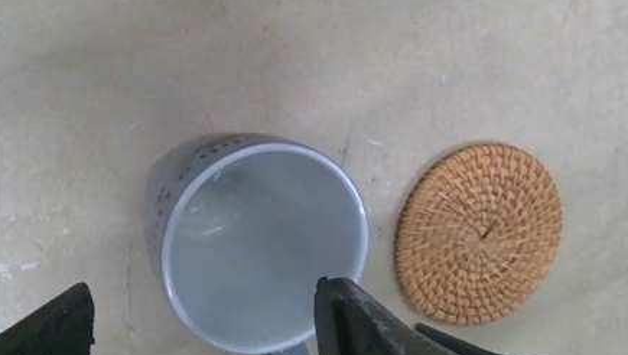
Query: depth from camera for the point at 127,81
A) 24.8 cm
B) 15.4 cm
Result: A) 24.8 cm
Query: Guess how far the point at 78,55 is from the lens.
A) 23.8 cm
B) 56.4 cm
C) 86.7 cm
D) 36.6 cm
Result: A) 23.8 cm
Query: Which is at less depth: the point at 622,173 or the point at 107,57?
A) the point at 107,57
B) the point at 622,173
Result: A) the point at 107,57
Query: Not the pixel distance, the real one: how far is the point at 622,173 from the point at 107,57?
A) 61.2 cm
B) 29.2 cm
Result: B) 29.2 cm
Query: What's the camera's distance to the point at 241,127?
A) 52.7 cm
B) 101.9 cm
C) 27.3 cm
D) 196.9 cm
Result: C) 27.3 cm
